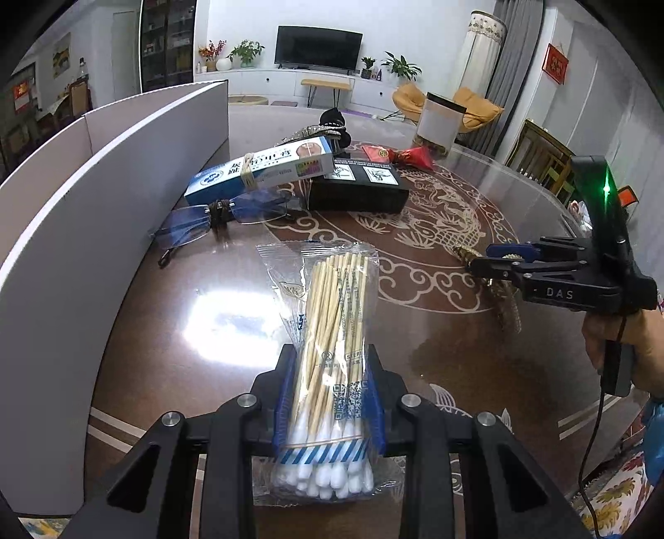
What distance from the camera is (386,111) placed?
91.44 inches

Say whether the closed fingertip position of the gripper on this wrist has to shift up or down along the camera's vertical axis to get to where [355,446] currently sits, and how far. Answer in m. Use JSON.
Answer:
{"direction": "down", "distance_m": 0.030}

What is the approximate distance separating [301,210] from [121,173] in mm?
172

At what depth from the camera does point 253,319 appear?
0.169 m

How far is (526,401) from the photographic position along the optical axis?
153mm

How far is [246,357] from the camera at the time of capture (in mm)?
152

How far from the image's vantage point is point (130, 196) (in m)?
0.144

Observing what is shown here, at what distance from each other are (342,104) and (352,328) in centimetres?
299.7

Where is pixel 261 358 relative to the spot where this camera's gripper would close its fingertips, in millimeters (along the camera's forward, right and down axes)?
(23, -41, 10)

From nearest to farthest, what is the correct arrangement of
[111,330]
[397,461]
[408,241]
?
[397,461] < [111,330] < [408,241]

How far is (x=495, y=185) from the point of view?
41.5 centimetres

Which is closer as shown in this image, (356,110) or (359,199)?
(359,199)

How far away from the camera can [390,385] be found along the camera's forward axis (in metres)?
0.091

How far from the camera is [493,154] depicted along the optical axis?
2.003 metres

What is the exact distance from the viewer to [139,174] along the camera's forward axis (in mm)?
149

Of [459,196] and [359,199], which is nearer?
[359,199]

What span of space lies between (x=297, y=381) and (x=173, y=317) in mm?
110

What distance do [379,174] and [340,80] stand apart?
2813 mm

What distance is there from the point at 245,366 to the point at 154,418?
0.072 metres

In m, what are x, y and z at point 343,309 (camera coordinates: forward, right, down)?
(0.130, 0.009, 0.011)

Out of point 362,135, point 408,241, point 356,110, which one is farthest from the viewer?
point 356,110

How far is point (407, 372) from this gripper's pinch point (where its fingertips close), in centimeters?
6.8

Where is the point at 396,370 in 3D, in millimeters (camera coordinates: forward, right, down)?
(161, 47, 56)

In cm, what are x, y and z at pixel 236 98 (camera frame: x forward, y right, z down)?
(215.2, -99.4, -211.1)

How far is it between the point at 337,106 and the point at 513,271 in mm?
2885

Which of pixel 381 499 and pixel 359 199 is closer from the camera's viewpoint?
pixel 381 499

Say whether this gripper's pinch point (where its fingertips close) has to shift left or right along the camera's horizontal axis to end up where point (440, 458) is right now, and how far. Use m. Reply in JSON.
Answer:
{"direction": "right", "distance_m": 0.031}
